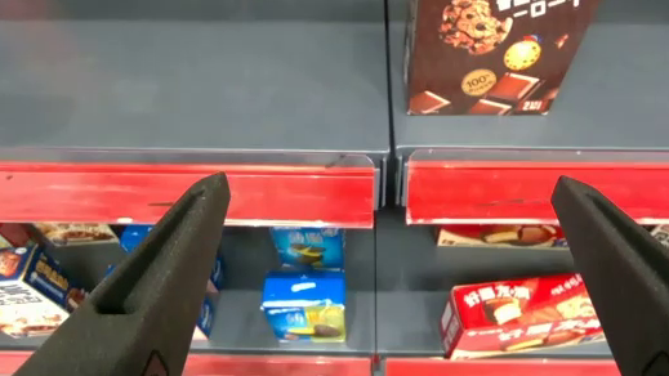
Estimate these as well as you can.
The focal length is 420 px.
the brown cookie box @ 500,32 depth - 8 in
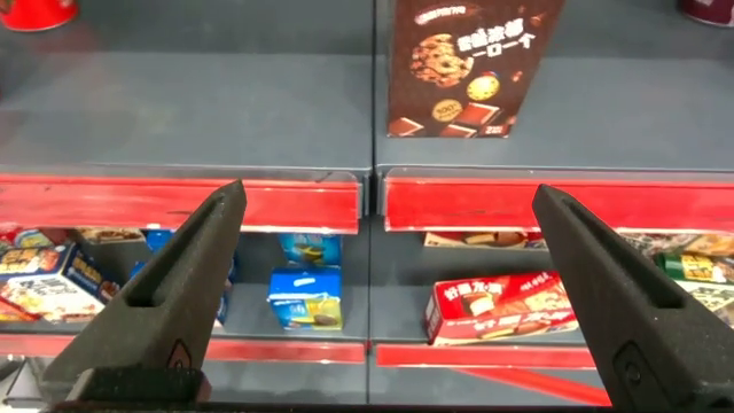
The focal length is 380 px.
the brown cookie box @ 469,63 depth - 8 in
